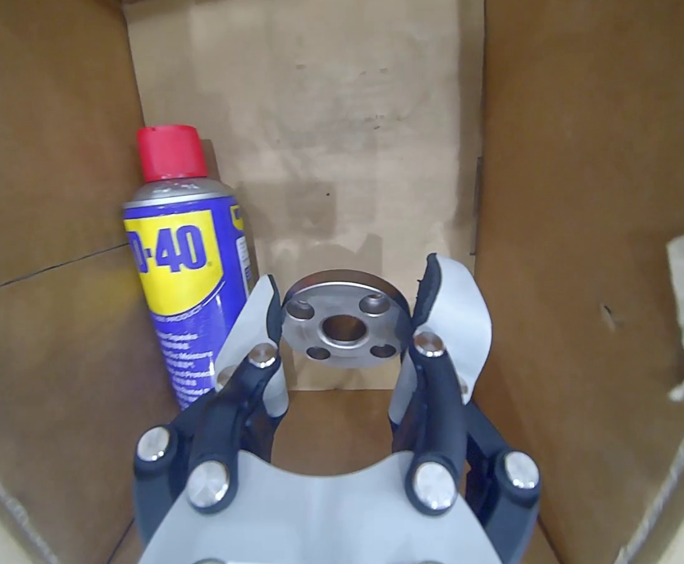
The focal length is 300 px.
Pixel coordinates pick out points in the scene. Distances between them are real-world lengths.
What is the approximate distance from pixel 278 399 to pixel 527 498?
69 mm

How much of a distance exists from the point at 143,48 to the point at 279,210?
131 mm

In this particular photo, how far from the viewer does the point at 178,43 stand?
6.74 inches

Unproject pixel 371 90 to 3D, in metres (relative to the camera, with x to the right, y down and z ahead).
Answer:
(0.017, -0.117, 0.178)

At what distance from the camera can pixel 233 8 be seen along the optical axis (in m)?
0.164

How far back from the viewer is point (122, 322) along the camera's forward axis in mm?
161

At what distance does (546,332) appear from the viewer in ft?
0.447

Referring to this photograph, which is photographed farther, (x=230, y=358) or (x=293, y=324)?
(x=293, y=324)

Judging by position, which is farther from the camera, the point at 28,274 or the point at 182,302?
the point at 182,302

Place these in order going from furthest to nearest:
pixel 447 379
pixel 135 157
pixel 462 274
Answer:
pixel 135 157 → pixel 462 274 → pixel 447 379

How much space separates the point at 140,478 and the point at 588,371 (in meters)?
0.149

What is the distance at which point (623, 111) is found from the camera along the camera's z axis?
85mm

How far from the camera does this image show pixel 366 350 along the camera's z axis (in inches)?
5.06

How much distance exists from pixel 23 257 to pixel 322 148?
160 mm

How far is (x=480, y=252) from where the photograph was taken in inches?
8.08

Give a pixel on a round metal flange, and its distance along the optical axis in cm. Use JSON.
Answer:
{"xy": [346, 330], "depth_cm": 12.9}

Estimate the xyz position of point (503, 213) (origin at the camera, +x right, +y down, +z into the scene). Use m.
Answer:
(0.092, -0.039, 0.169)

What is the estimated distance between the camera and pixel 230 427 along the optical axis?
0.228ft
